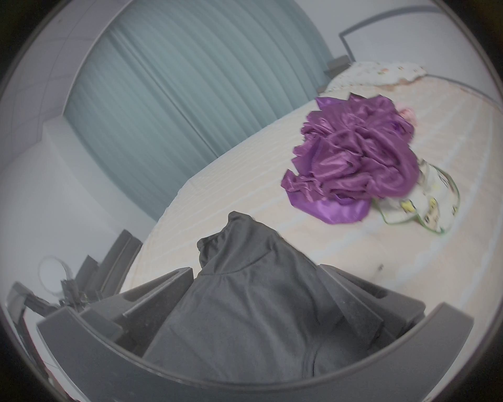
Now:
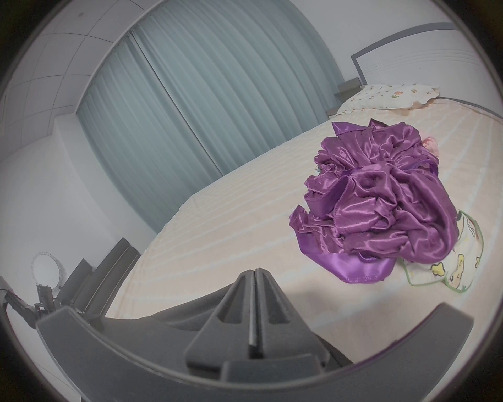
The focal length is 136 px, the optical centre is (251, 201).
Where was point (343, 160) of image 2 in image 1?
[324, 128]
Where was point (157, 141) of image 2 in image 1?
[149, 130]
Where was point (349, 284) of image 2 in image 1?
[332, 225]
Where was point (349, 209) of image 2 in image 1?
[325, 162]
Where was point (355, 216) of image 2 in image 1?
[330, 167]
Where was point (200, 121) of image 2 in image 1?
[190, 105]
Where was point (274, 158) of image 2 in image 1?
[266, 136]
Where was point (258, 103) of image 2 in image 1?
[248, 83]
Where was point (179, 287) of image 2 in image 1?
[188, 255]
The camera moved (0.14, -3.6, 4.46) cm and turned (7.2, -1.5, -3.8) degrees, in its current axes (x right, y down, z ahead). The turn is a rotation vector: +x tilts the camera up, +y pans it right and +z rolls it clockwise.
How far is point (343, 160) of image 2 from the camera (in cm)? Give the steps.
Same point in image 1: (324, 128)
Lens distortion: too large to triangulate
Depth ≈ 20.7 cm
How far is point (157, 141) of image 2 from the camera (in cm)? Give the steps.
Same point in image 1: (149, 130)
Lens distortion: too large to triangulate
Depth ≈ 133.1 cm
